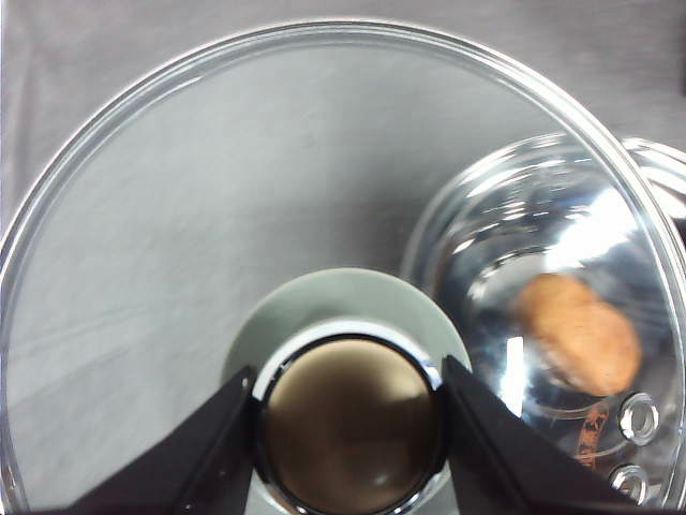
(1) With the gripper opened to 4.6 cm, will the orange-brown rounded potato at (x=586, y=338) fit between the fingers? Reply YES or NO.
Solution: NO
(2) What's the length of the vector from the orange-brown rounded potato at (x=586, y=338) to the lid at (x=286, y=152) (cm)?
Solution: 33.5 cm
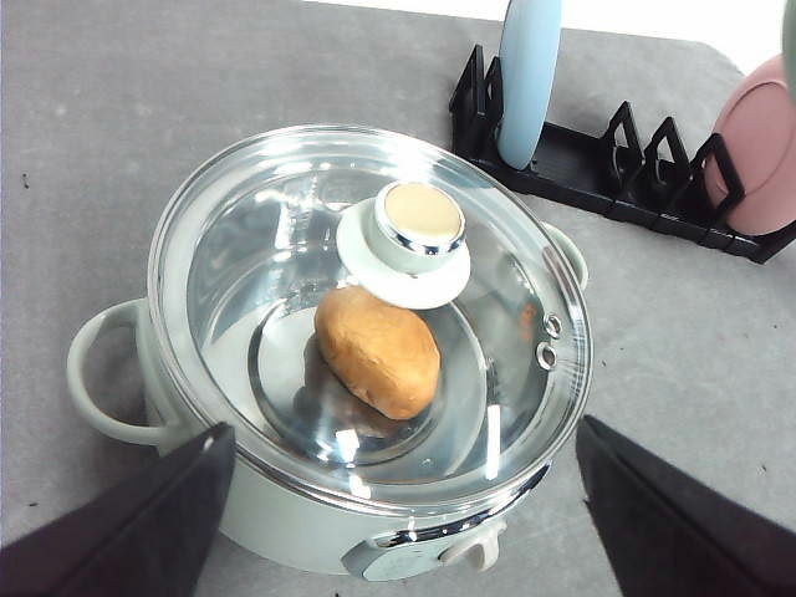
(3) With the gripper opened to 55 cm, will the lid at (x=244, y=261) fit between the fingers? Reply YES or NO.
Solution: YES
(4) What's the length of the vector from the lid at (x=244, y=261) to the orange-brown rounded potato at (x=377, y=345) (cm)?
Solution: 10.2 cm
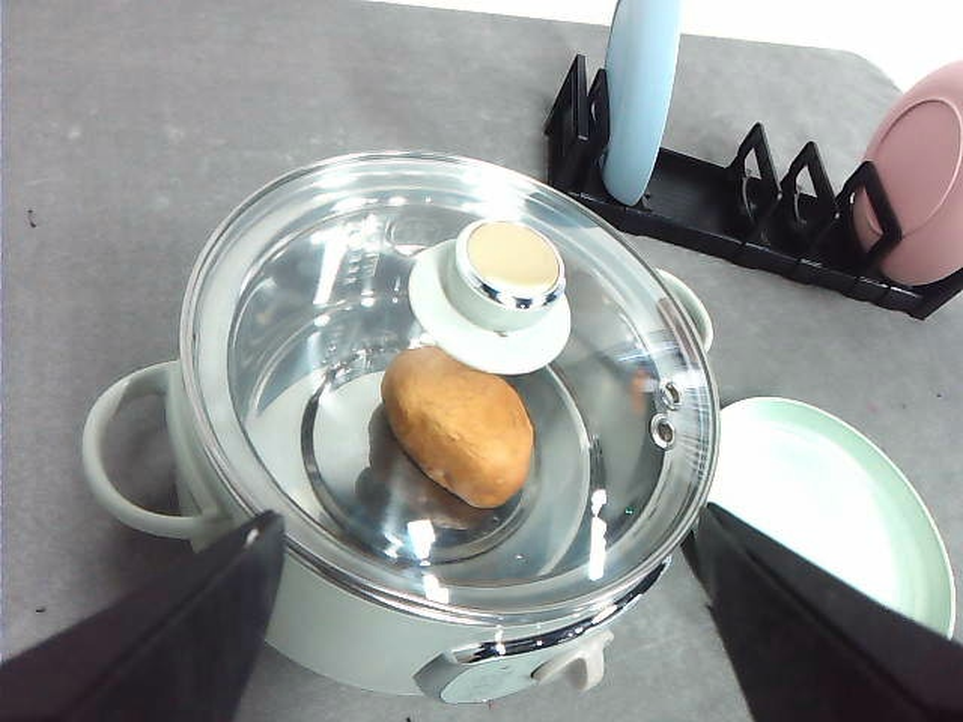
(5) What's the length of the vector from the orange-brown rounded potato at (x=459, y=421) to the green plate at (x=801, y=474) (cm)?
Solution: 31.8 cm
